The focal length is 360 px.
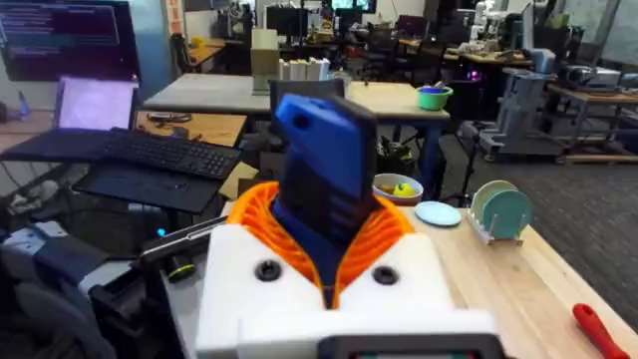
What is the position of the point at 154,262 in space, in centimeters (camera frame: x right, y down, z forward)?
(-12.6, 6.6, 27.1)

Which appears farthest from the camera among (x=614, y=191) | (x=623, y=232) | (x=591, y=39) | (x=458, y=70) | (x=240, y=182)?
(x=591, y=39)

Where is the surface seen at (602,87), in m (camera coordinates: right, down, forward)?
(2.748, -0.856, 3.582)

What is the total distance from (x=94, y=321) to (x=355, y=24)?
5.507m

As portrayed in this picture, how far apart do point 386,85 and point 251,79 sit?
107.3 cm

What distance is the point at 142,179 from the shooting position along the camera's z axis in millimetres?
1005

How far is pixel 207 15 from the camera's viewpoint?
5103 mm

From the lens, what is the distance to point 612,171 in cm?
356.1

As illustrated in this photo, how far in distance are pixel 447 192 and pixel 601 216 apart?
3.719 ft

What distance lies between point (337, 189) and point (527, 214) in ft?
2.668

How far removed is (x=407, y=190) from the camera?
1.039 metres

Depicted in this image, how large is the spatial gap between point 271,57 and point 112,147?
1656mm

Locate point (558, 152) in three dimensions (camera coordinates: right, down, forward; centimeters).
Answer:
(228.2, -21.4, 353.1)

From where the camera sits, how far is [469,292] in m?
0.684

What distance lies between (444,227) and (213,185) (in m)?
0.609

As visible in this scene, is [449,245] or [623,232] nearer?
[449,245]

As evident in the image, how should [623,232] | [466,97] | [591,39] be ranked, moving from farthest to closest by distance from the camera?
[591,39]
[466,97]
[623,232]

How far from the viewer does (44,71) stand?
1688 millimetres

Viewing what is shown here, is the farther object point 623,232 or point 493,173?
point 493,173

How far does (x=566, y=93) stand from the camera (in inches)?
137.53

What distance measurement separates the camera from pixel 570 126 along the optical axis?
4.017 metres

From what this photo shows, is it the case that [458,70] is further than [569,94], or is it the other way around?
[458,70]

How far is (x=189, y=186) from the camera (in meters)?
0.988
